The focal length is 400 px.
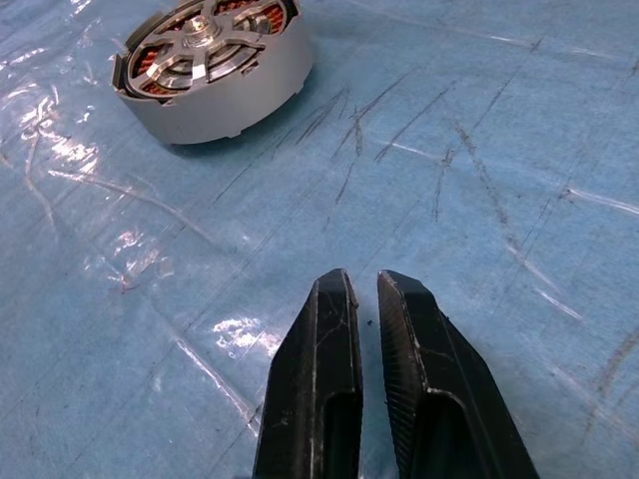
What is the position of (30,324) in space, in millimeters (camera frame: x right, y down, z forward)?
(-112, 33, 154)

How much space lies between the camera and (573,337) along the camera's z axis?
0.321ft

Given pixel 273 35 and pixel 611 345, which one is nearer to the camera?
pixel 611 345

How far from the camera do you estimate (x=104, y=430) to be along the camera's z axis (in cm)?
11.9

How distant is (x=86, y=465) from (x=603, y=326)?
0.483 ft

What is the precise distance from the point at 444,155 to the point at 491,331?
0.066 meters

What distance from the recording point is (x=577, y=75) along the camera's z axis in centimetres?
14.3

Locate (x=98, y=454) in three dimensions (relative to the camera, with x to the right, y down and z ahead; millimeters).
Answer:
(-64, 64, 115)

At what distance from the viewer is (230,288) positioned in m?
0.136

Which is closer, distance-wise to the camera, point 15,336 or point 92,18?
point 15,336

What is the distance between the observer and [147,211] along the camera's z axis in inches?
6.78

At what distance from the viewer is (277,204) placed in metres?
0.151

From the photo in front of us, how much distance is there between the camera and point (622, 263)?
0.341 ft

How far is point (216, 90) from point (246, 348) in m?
0.102

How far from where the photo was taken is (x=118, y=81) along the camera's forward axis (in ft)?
0.585

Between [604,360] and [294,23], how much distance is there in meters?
0.159

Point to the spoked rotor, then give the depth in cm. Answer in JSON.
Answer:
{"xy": [205, 45], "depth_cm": 17.1}

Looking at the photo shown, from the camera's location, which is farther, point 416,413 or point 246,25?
point 246,25
